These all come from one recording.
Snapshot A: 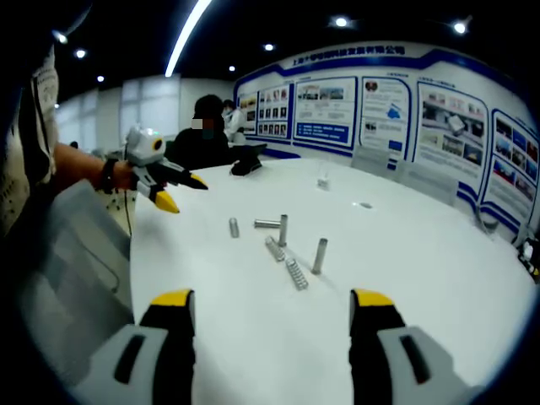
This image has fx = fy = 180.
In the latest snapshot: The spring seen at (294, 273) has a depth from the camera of 0.24 metres.
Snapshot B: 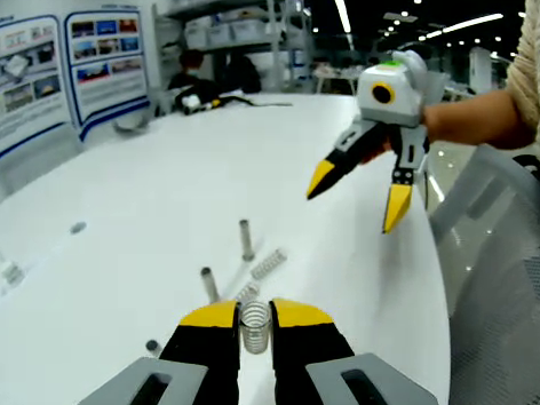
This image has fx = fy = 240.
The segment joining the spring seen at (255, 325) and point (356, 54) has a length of 6.51 metres.
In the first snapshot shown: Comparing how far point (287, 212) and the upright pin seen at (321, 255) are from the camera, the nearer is the upright pin seen at (321, 255).
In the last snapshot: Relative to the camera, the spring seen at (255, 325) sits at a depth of 0.11 metres.
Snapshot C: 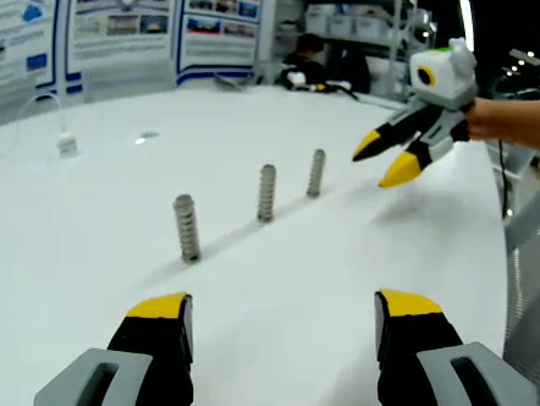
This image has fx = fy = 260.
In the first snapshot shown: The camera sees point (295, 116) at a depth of 2.73 metres.
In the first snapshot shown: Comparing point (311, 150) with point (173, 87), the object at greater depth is point (173, 87).
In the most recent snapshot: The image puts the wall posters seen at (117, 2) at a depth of 1.27 metres.
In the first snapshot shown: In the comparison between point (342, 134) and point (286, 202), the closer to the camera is point (286, 202).
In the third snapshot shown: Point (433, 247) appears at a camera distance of 0.23 metres.
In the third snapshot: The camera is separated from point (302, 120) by 0.66 metres.
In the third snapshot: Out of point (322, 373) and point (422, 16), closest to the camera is point (322, 373).
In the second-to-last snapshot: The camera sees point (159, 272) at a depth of 0.28 metres.
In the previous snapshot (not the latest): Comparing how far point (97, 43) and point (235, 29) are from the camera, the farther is point (235, 29).
